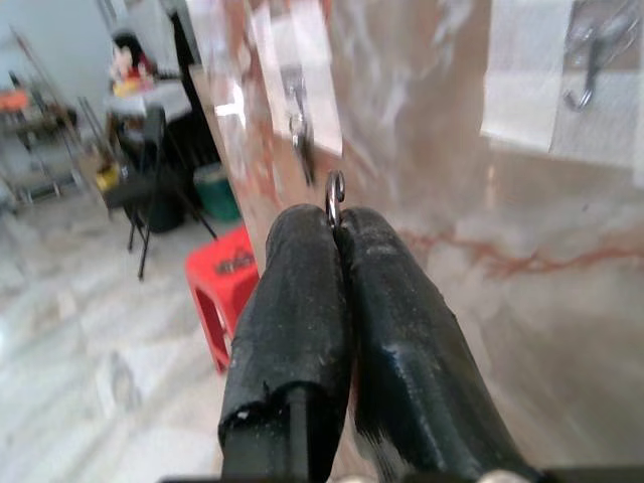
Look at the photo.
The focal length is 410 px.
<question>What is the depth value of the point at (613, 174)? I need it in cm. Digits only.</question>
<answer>15.4</answer>
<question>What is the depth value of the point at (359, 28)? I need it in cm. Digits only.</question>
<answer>24.8</answer>
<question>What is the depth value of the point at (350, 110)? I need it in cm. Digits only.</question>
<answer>28.3</answer>
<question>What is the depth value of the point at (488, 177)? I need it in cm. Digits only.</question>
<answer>20.5</answer>
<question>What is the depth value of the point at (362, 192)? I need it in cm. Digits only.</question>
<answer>30.5</answer>
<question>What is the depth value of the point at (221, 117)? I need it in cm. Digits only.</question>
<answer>48.0</answer>
